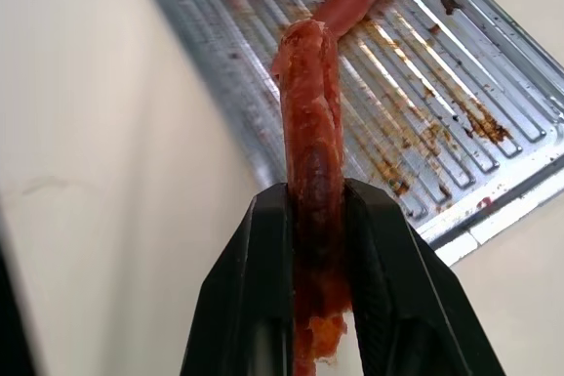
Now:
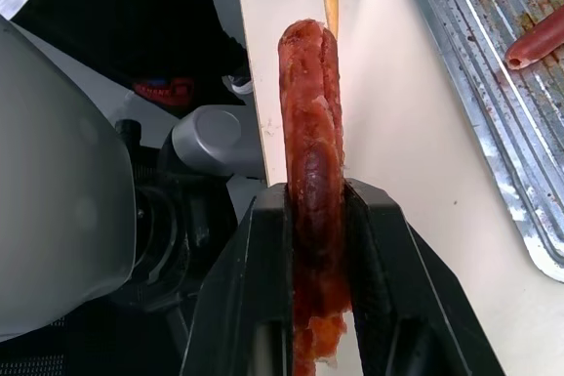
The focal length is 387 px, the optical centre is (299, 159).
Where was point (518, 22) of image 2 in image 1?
[280, 34]
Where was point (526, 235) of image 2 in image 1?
hidden
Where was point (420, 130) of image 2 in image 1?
[199, 166]
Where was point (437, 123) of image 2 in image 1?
[217, 155]
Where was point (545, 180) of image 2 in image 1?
hidden
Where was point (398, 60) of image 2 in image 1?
[165, 87]
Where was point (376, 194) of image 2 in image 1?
on the gripper
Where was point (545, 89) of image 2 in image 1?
hidden
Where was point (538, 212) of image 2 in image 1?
hidden
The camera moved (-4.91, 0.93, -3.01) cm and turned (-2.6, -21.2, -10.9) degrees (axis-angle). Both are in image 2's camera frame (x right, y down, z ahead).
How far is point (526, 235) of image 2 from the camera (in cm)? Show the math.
Same point in image 1: hidden, so can't triangulate
Depth ≈ 18.6 cm
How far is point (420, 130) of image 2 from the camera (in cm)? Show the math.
Same point in image 1: (199, 166)
Lens distortion: small
With the camera's turn undone = (199, 166) rotated by (2.6, 21.2, 10.9) degrees = (346, 143)
Parallax in x = 346 − 420 = -74 px
Pixels from centre = 346 − 299 = 47 px
Depth = (focal length × move right − pixels from centre × move ahead) ÷ parallax = (387 × (-4.91) − 47 × (-3.01)) ÷ (-74) = (-1900.17 − (-141.47)) ÷ (-74) = -1758.7 ÷ (-74) = 23.8 cm
